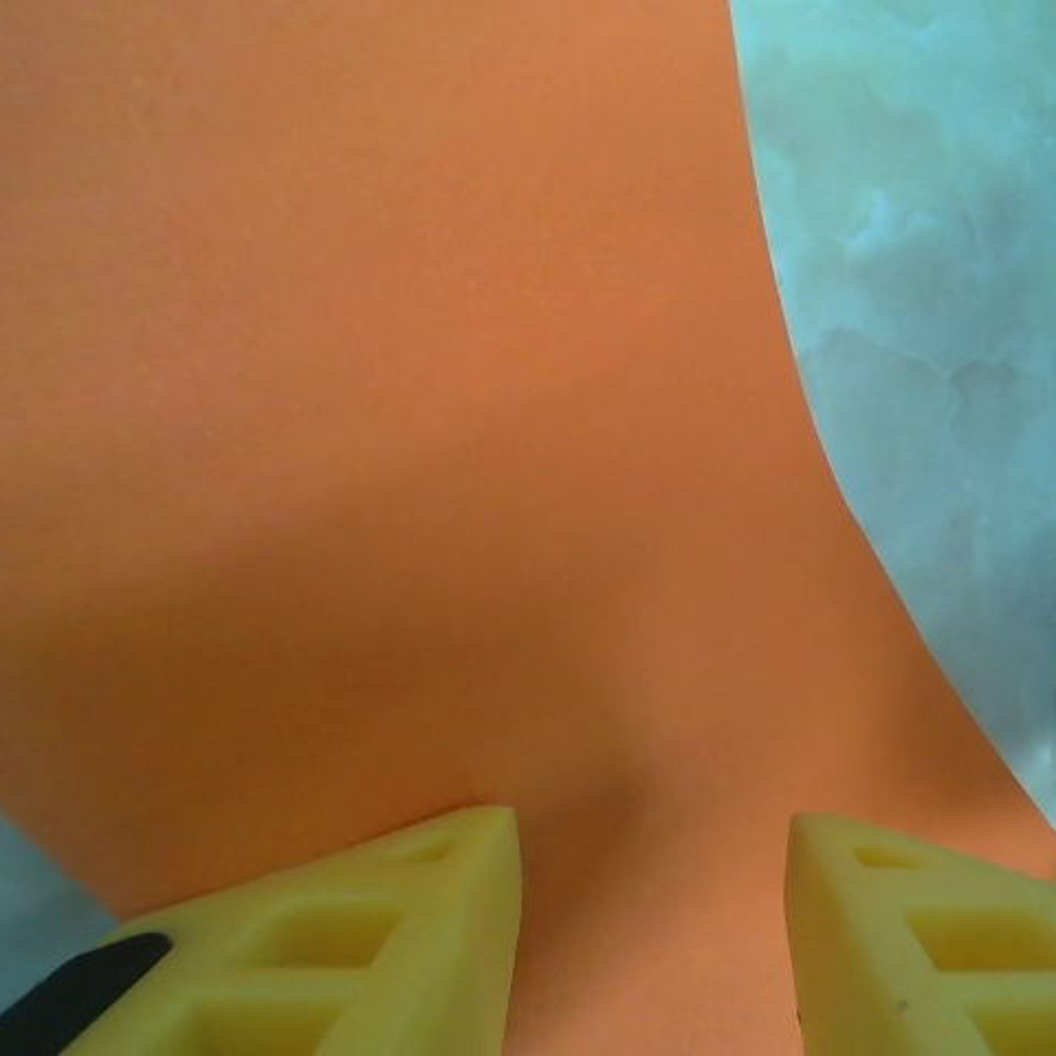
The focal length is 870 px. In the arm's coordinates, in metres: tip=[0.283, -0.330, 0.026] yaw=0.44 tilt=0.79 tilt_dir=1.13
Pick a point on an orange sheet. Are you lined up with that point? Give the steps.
Orange sheet: at (399, 493)
Spot straight below the gripper: (593, 824)
Offset right in the image ≈ -0.024 m
Offset up in the image ≈ 0.039 m
Image right, in the arm's axes = (cos(yaw), sin(yaw)) = (cos(0.44), sin(0.44)) = (0.905, 0.426)
Image up, in the arm's axes = (-sin(yaw), cos(yaw)) = (-0.426, 0.905)
Move = offset right × image right + offset up × image up = -0.024 × (0.905, 0.426) + 0.039 × (-0.426, 0.905) = (-0.038, 0.025) m
Goal = tip + move = (0.283, -0.330) + (-0.038, 0.025) = (0.245, -0.305) m
Length of the move = √((-0.038)² + 0.025²) = 0.045 m
Lined up (within 0.02 m)? 0.045 ≥ 0.02, so no
